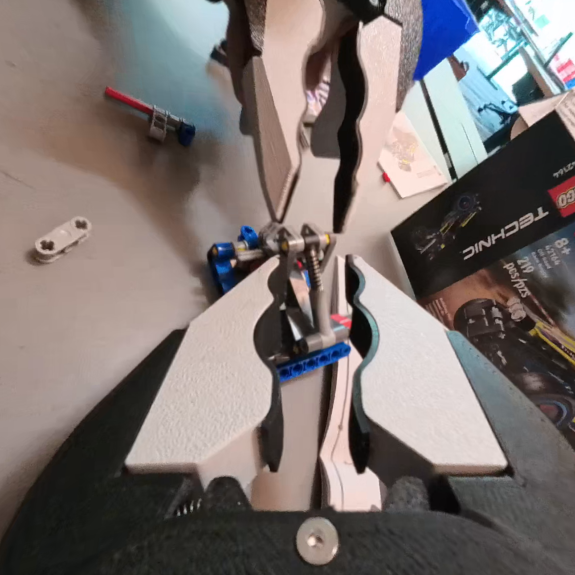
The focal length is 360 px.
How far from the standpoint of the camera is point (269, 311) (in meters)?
0.102

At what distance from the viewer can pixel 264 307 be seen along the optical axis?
102mm

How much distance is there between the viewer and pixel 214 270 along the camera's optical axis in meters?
0.185

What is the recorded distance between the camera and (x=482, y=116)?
359.7 centimetres

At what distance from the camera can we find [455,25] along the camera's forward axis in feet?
1.558

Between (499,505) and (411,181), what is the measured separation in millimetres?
373

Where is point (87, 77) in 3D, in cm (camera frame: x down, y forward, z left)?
(-11.2, 20.2, 10.5)

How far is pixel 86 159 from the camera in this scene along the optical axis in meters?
0.182

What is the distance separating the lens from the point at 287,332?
6.60 inches

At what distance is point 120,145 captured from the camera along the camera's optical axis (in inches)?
7.69

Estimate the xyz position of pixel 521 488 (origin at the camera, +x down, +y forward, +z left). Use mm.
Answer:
(33, 56, -39)

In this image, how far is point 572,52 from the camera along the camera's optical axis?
13.872ft

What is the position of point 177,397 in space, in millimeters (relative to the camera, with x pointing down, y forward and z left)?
(23, 77, 22)

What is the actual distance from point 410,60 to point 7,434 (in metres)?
0.228
